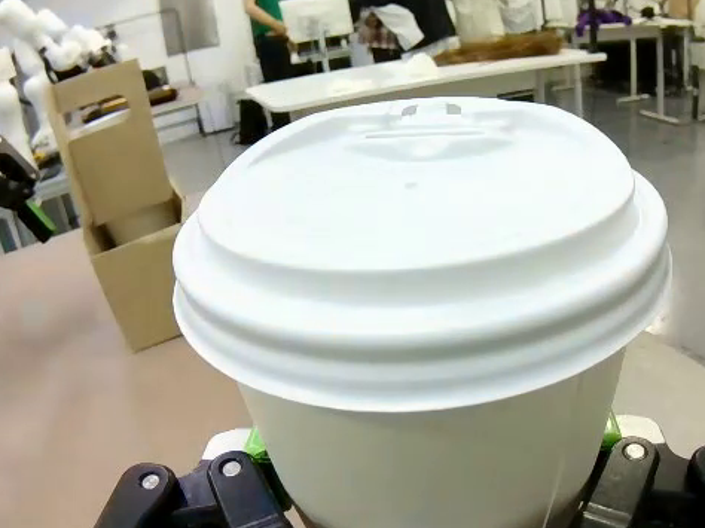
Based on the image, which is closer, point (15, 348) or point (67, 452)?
point (67, 452)

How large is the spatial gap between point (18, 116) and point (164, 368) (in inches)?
72.08

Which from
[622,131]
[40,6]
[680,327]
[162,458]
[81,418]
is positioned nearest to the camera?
[162,458]

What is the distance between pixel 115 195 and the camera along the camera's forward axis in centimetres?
46.8

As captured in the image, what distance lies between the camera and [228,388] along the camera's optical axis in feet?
1.203

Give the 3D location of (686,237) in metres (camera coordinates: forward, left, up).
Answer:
(2.199, -1.558, 0.114)

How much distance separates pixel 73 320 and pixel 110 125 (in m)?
0.199

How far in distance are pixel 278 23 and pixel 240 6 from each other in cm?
258.4

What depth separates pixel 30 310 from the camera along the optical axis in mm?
533

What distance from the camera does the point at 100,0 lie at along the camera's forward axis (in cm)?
528.9

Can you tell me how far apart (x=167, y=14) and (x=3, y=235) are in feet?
14.663

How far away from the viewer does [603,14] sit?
333.5cm

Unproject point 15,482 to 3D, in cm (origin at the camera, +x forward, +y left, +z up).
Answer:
(30.1, 23.4, -15.0)

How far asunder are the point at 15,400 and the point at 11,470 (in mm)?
90

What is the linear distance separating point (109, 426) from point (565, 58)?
178.4 cm

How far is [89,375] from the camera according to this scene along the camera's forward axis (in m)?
0.407

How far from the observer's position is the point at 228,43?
237.93 inches

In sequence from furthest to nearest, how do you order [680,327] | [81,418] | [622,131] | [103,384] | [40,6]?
[40,6], [622,131], [680,327], [103,384], [81,418]

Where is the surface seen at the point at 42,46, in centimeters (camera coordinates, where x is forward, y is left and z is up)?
(185.6, 130.1, 86.8)

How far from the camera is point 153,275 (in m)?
0.415

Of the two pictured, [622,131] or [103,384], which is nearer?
[103,384]

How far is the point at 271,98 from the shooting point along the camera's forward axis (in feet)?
5.287

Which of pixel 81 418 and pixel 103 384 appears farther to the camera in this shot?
pixel 103 384
